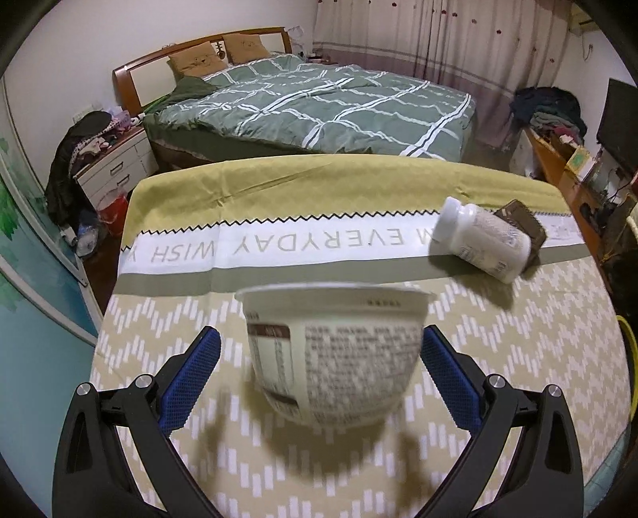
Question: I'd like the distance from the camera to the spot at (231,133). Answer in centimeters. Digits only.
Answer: 83.2

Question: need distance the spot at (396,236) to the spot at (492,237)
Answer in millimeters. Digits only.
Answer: 84

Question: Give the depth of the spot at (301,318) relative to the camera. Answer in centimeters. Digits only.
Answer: 7.7

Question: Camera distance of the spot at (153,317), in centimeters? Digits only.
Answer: 15.8

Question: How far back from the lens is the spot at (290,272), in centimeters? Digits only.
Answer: 18.3

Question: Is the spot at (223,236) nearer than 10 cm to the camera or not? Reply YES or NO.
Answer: NO

